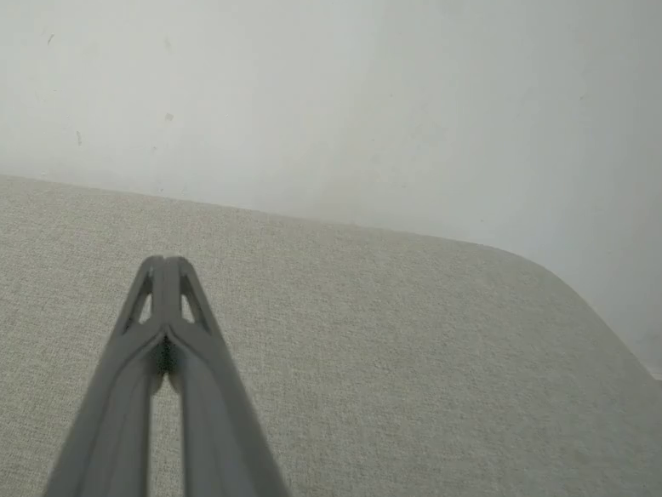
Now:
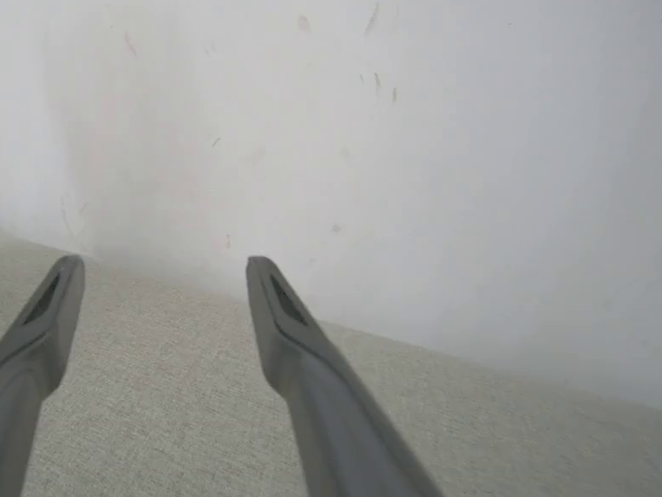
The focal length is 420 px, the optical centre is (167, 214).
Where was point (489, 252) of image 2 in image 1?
[286, 123]
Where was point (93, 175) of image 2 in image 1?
out of view
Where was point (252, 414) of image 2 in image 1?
[79, 261]
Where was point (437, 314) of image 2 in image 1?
[253, 179]
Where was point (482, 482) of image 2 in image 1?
[245, 281]
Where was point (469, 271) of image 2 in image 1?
[272, 140]
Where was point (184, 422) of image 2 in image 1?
[22, 275]
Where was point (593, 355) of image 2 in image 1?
[364, 197]
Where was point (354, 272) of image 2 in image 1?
[187, 152]
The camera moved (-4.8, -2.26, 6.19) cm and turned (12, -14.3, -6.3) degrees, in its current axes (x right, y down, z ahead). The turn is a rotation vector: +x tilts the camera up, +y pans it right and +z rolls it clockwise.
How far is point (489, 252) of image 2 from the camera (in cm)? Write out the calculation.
Match in image 1: (286, 123)
Lens distortion: too large to triangulate
Estimated depth: about 42.3 cm
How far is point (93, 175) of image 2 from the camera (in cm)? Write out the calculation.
Match in image 1: out of view, so can't triangulate
Estimated depth: about 60.6 cm
